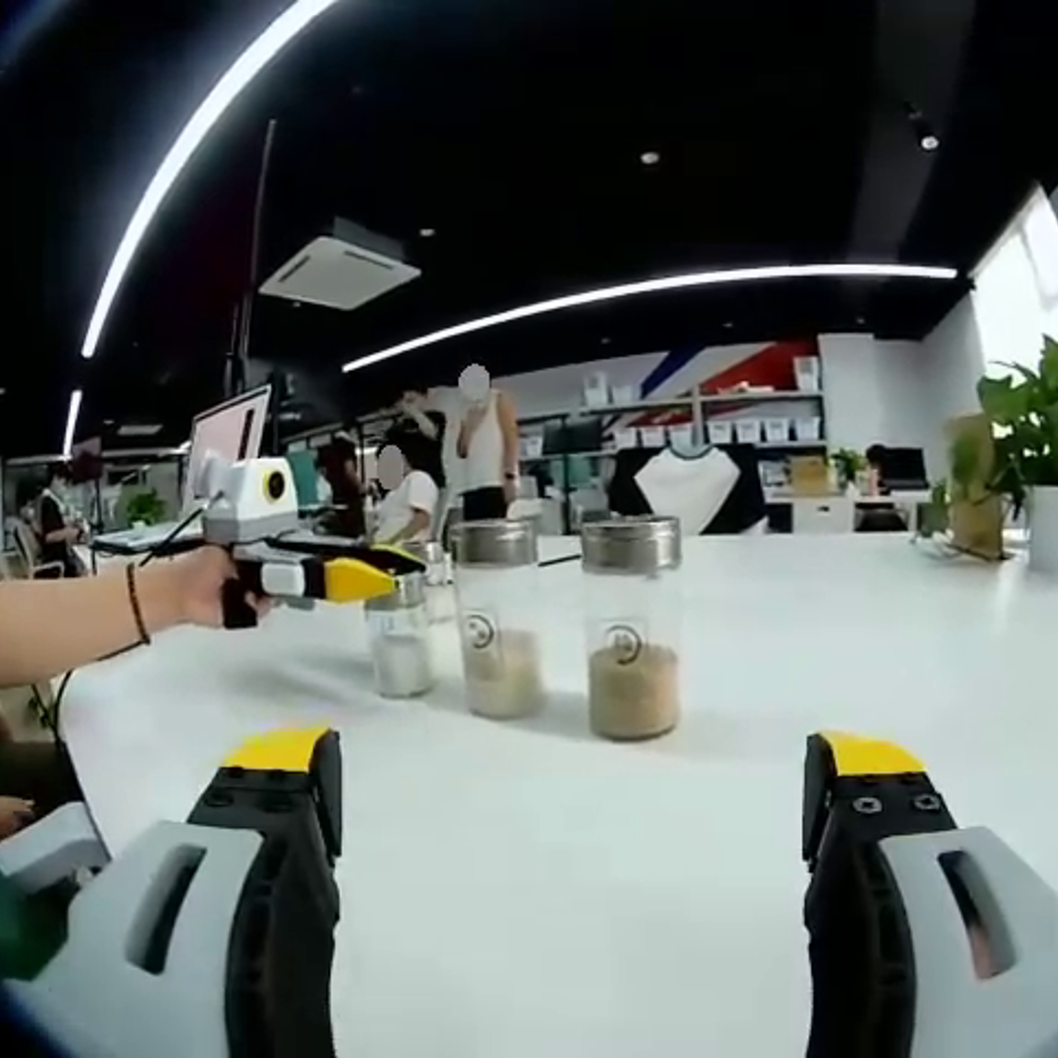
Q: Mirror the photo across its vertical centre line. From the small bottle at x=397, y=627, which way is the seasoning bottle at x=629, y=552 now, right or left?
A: left
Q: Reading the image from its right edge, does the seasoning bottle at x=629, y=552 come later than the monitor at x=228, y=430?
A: no
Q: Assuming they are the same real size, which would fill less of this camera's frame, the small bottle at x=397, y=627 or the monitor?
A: the monitor
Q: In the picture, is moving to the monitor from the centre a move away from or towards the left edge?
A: towards
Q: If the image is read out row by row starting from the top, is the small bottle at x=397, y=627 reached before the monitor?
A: no
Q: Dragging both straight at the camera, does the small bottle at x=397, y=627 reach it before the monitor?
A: yes
